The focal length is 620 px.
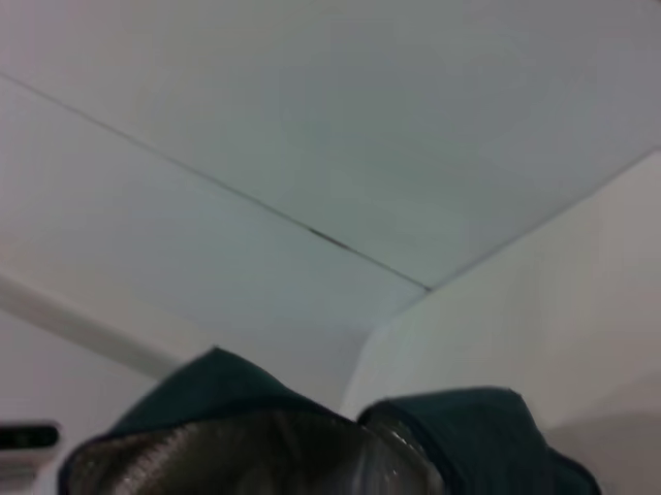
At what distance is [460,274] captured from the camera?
59.9cm

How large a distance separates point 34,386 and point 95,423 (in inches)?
5.26

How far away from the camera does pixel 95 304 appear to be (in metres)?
1.014

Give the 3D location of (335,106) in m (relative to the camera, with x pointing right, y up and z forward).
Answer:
(-0.002, 0.105, 0.457)

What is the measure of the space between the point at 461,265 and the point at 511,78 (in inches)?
8.80

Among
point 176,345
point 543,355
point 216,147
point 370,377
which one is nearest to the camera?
point 543,355

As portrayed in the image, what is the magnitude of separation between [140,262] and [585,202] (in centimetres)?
54.7

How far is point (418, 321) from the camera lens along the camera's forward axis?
2.100 ft

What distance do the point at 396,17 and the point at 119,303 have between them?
28.77 inches

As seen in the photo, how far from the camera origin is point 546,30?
36.5 cm

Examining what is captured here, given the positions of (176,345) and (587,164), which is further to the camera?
(176,345)

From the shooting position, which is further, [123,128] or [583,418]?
[123,128]

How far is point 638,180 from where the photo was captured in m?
0.422

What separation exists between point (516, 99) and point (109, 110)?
348mm

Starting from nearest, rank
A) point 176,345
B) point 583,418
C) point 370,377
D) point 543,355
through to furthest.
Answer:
point 583,418, point 543,355, point 370,377, point 176,345

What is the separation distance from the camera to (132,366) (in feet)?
4.027

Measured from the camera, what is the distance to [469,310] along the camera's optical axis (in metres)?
0.550

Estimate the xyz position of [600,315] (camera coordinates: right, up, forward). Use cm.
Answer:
(16.0, -4.0, 38.4)

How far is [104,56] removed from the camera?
494 mm

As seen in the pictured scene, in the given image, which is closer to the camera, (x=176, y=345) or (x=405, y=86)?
(x=405, y=86)

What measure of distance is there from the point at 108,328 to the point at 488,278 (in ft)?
2.616

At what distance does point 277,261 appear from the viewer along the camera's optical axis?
672mm

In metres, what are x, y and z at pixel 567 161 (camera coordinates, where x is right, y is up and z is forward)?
(0.160, 0.061, 0.437)
